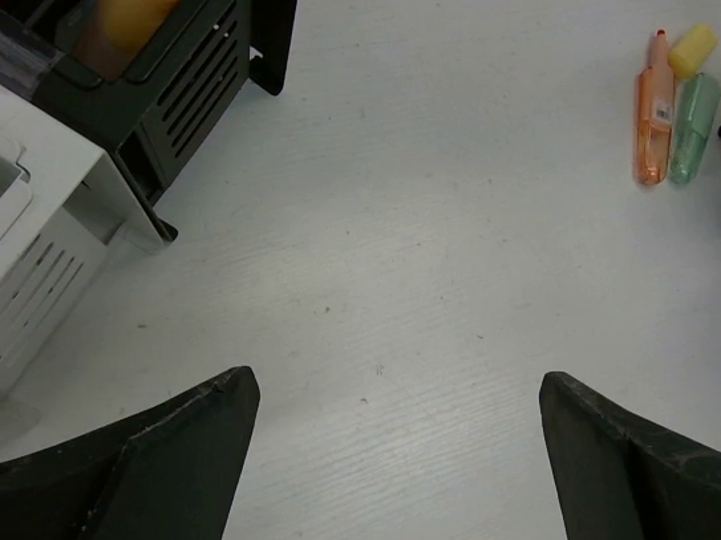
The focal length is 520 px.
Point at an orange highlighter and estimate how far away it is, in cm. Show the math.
Pixel: (656, 92)
Edges: (639, 107), (672, 108)
Size in pixels = √((672 − 639)² + (108 − 107)²) = 33 px
True size ≈ 2.4 cm
Depth = focal length × true size ÷ size in pixels = 520 × 2.4 ÷ 33 = 37.8 cm
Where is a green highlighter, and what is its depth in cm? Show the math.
Pixel: (700, 100)
Edges: (675, 183), (707, 74)
Size in pixels = √((707 − 675)² + (183 − 74)²) = 114 px
True size ≈ 8.5 cm
Depth = focal length × true size ÷ size in pixels = 520 × 8.5 ÷ 114 = 38.8 cm
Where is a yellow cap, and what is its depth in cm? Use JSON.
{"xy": [695, 47], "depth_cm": 37.2}
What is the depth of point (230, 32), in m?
0.205
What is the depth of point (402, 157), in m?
0.314
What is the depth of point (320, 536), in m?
0.285
